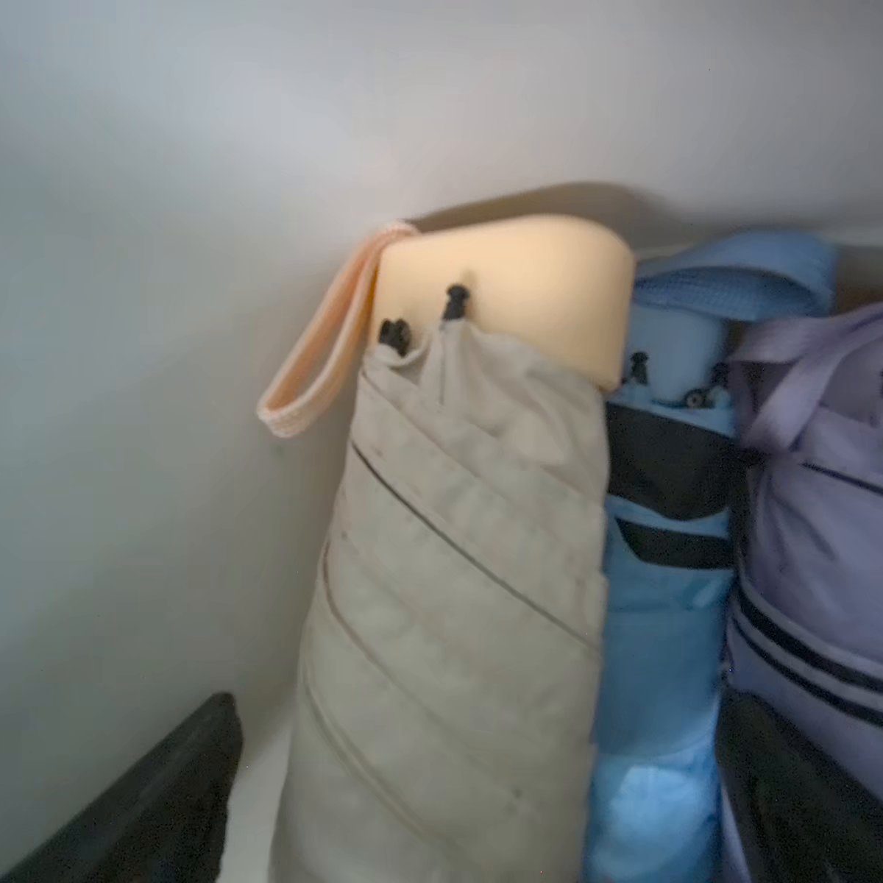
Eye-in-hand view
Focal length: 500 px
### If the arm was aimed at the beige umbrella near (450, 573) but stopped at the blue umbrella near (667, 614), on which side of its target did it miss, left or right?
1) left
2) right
2)

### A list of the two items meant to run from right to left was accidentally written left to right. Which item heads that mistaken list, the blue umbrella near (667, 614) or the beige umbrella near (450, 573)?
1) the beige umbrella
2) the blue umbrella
1)

